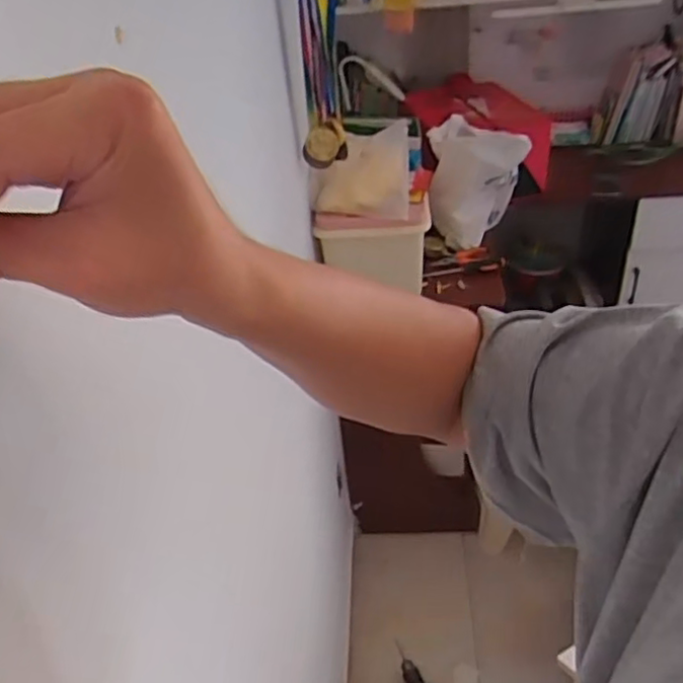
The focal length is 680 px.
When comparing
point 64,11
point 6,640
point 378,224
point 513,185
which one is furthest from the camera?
point 513,185

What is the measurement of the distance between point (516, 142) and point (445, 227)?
272 millimetres

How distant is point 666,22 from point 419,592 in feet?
5.077

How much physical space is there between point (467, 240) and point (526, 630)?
982 millimetres

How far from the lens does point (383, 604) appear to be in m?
1.699

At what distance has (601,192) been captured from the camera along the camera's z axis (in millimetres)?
1741

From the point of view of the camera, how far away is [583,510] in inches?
15.37

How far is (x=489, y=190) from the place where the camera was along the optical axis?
61.50 inches

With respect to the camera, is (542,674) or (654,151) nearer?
(542,674)

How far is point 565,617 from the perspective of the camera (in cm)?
171.1

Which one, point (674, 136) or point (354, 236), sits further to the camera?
point (674, 136)

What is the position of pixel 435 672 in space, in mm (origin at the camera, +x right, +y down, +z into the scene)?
(220, 778, 1604)

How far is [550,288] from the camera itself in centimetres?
195.0

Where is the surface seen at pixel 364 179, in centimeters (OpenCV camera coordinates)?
(4.6, -32.6, 137.7)

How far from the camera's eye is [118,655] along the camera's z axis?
119.5 centimetres

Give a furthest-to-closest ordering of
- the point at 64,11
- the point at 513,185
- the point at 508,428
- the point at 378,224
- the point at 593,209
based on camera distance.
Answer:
the point at 593,209
the point at 513,185
the point at 378,224
the point at 64,11
the point at 508,428

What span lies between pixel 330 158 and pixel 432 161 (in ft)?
1.260

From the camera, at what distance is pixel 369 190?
4.497 ft

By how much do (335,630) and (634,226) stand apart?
4.048 feet

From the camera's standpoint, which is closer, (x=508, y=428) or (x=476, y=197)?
(x=508, y=428)

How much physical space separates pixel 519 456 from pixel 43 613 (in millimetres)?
1016

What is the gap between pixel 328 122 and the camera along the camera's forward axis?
122.8cm

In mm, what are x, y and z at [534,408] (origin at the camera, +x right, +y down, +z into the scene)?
(111, 39, 391)
